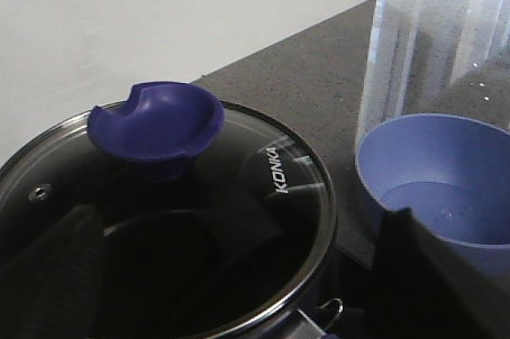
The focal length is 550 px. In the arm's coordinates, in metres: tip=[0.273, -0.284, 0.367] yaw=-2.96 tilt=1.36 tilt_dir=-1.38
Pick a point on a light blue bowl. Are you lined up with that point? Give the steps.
Light blue bowl: pixel (475, 184)
Where the gripper would land, going straight down: below the picture
Offset right in the picture ≈ 0.194 m
Offset up in the picture ≈ 0.266 m
Picture right, in the arm's axes = (cos(yaw), sin(yaw)) = (cos(-2.96), sin(-2.96)) = (-0.984, -0.181)
Picture up, in the arm's axes = (-sin(yaw), cos(yaw)) = (0.181, -0.984)
Move = offset right * picture right + offset up * picture up = 0.194 * (-0.984, -0.181) + 0.266 * (0.181, -0.984) = (-0.143, -0.297) m
Goal = tip + move = (0.273, -0.284) + (-0.143, -0.297) = (0.130, -0.581) m
Length of the move = sqrt((-0.143)^2 + (-0.297)^2) = 0.330 m
Lined up (within 0.02 m)? 0.330 >= 0.02, so no
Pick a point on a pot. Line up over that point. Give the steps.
Pot: pixel (263, 191)
Where the gripper would land, going straight down: below the picture
Offset right in the picture ≈ 0.011 m
Offset up in the picture ≈ 0.113 m
Picture right, in the arm's axes = (cos(yaw), sin(yaw)) = (cos(-2.96), sin(-2.96)) = (-0.984, -0.181)
Picture up, in the arm's axes = (-sin(yaw), cos(yaw)) = (0.181, -0.984)
Move = offset right * picture right + offset up * picture up = 0.011 * (-0.984, -0.181) + 0.113 * (0.181, -0.984) = (0.010, -0.113) m
Goal = tip + move = (0.273, -0.284) + (0.010, -0.113) = (0.283, -0.397) m
Length of the move = sqrt(0.010^2 + (-0.113)^2) = 0.113 m
Lined up before moving (within 0.02 m)? 0.113 >= 0.02, so no
